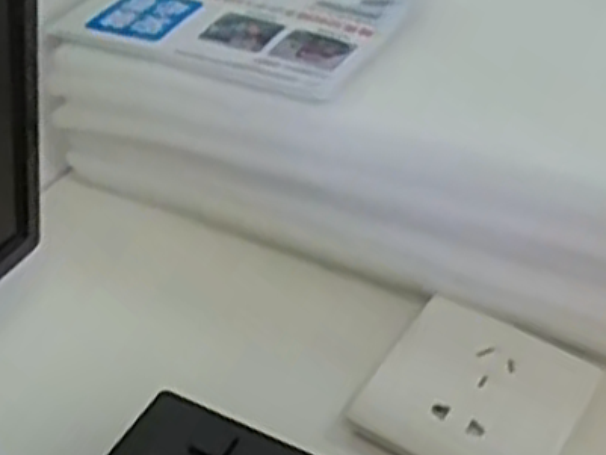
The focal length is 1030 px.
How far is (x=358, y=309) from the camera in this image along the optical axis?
0.538 meters

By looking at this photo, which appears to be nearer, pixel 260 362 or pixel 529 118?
pixel 260 362

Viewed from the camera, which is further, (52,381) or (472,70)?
(472,70)

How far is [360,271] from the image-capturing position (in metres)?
0.522

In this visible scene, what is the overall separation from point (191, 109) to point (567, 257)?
194 millimetres

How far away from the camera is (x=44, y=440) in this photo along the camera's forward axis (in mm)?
484

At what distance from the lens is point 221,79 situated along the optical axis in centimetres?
49.3

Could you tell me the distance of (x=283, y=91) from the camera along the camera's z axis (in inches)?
19.05

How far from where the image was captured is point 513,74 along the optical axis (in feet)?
2.595

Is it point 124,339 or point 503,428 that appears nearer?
point 503,428

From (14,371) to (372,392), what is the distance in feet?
0.545

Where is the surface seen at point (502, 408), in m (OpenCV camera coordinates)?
(0.087, 0.079, 0.451)

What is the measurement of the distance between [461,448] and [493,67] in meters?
0.424

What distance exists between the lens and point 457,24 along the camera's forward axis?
749 mm

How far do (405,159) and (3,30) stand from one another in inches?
7.66

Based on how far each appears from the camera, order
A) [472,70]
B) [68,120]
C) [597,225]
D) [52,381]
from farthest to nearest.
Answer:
1. [472,70]
2. [68,120]
3. [52,381]
4. [597,225]

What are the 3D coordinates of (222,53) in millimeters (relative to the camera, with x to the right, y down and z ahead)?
(-39, -85, 502)

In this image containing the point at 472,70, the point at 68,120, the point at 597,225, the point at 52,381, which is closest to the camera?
the point at 597,225

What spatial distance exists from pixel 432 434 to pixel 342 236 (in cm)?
11.6

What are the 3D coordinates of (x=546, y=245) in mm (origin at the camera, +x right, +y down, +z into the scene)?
(108, 8, 456)

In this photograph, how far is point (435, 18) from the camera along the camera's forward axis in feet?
2.483

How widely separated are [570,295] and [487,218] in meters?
0.051

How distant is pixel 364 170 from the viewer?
482mm
